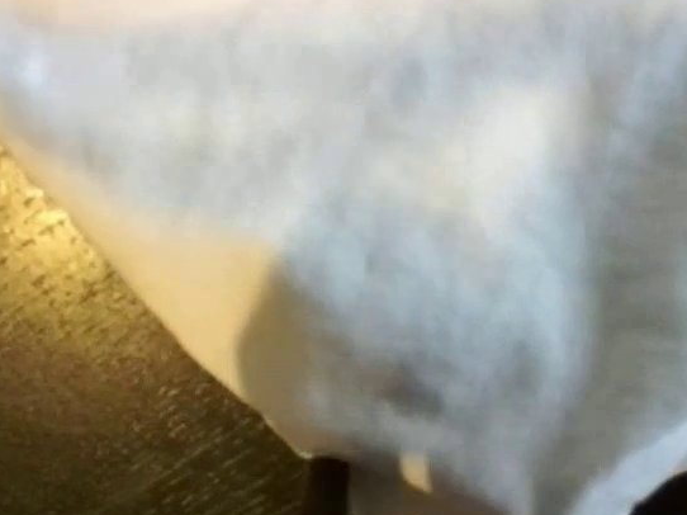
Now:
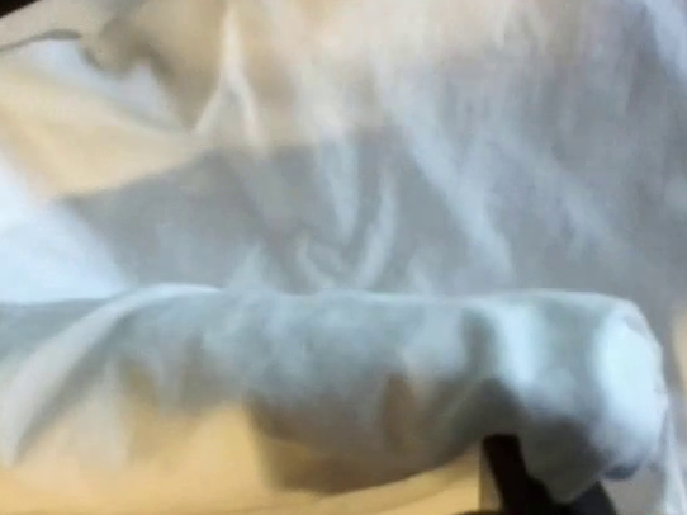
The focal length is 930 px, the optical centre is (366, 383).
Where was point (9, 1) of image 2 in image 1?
out of view
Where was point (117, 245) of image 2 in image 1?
out of view
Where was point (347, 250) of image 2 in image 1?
out of view
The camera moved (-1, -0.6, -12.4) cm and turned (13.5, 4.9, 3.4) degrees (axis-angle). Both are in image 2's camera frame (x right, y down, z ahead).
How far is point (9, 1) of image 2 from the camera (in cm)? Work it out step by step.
Match in image 1: out of view, so can't triangulate
Depth by eye ≈ 24.4 cm
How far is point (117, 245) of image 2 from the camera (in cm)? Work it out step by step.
Match in image 1: out of view, so can't triangulate
Depth by eye ≈ 25.3 cm
